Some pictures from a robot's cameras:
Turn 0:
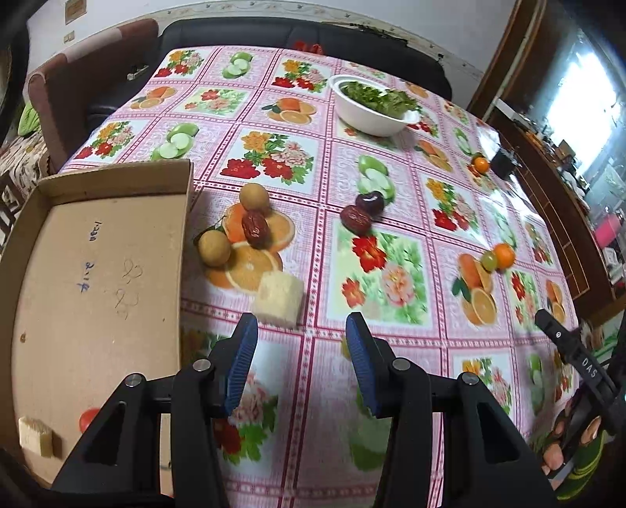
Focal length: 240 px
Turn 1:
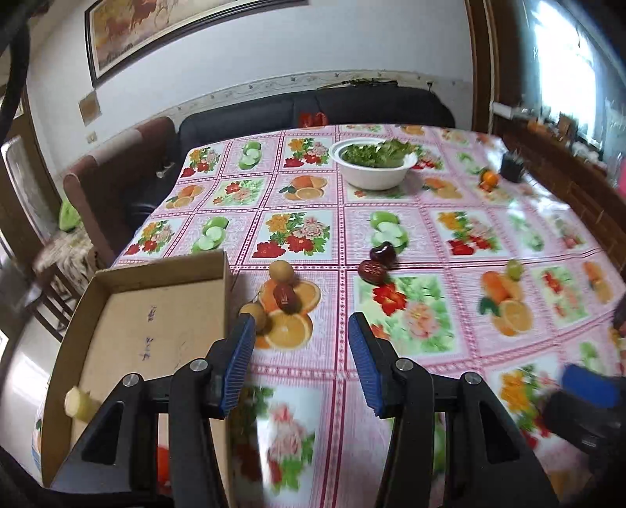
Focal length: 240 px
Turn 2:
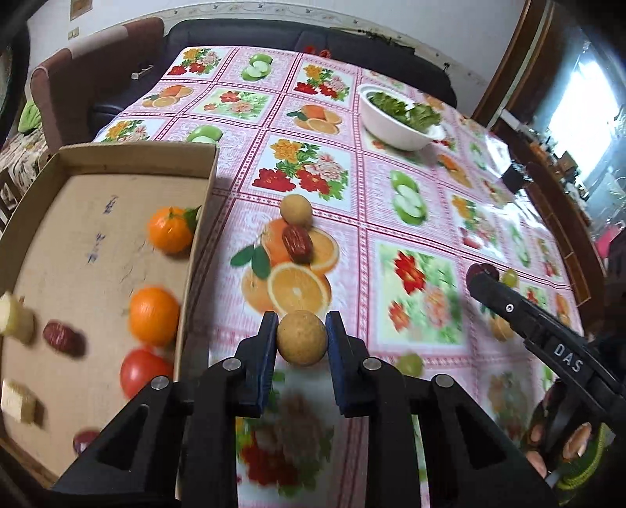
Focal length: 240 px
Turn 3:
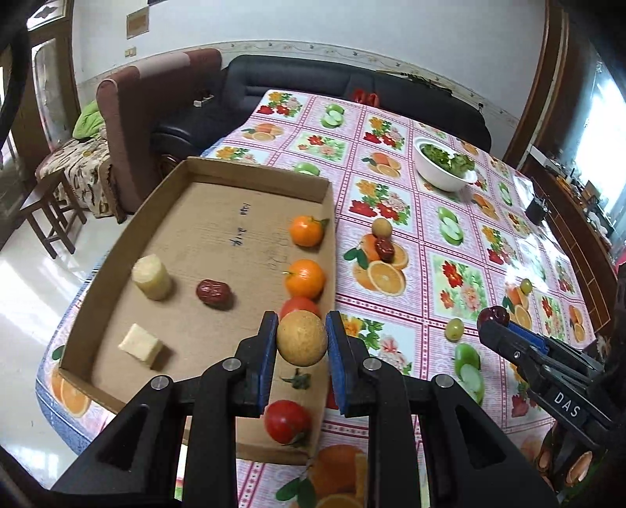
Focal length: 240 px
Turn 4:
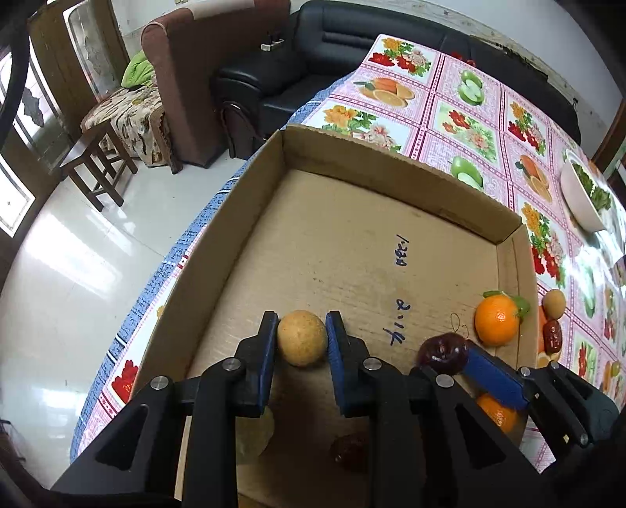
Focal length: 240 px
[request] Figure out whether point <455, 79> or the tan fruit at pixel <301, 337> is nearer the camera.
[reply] the tan fruit at pixel <301, 337>
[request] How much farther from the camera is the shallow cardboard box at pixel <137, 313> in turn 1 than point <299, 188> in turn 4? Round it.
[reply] 6 centimeters
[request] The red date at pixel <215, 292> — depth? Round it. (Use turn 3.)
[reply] 19 centimeters
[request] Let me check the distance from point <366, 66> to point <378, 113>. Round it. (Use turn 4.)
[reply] 14 centimeters
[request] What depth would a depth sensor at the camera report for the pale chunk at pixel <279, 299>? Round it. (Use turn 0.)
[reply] 15 centimeters
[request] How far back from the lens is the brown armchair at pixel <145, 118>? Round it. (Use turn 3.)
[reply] 93 centimeters
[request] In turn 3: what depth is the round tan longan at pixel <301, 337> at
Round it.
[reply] 10 centimeters
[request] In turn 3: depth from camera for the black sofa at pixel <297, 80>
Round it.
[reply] 120 centimeters
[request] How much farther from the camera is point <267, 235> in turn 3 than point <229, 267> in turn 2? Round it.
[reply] 10 centimeters
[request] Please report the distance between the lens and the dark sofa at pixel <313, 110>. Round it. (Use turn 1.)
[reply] 124 centimeters
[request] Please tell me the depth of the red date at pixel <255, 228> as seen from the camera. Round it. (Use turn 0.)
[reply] 19 centimeters
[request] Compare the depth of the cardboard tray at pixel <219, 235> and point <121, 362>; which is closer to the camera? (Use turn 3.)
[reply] point <121, 362>
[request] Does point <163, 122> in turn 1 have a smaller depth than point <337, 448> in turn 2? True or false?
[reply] false
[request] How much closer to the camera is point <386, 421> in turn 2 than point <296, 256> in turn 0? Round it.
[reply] 15 centimeters
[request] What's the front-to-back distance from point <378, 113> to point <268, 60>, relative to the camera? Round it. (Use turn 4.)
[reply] 66 centimeters
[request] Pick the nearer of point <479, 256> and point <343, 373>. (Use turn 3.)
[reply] point <343, 373>
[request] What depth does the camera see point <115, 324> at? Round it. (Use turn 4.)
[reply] 89 centimeters
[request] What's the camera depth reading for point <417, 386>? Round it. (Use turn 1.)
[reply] 6 centimeters
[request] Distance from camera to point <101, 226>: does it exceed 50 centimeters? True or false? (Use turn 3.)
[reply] true
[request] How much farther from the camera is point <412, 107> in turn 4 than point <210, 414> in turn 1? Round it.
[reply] 18 centimeters
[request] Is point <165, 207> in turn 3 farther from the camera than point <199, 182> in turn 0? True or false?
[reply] true
